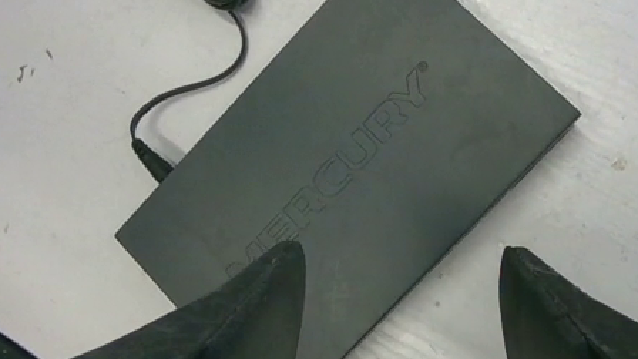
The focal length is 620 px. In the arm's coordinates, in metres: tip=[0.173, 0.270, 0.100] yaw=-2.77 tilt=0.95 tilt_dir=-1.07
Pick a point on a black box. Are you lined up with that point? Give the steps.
Black box: pixel (393, 121)
Where the gripper would land if it went straight down: (441, 245)
Offset right in the image ≈ -0.018 m
Offset up in the image ≈ 0.046 m
Image right, in the arm's axes = (cos(yaw), sin(yaw)) = (cos(-2.77), sin(-2.77)) = (-0.932, -0.363)
Image up, in the arm's axes = (-sin(yaw), cos(yaw)) = (0.363, -0.932)
Move = offset right * image right + offset up * image up = -0.018 * (-0.932, -0.363) + 0.046 * (0.363, -0.932) = (0.033, -0.036) m
New position = tip + move = (0.173, 0.270) + (0.033, -0.036) = (0.206, 0.234) m
Length of the move = sqrt(0.033^2 + (-0.036)^2) = 0.049 m
Lined up (within 0.02 m)? 0.049 >= 0.02, so no
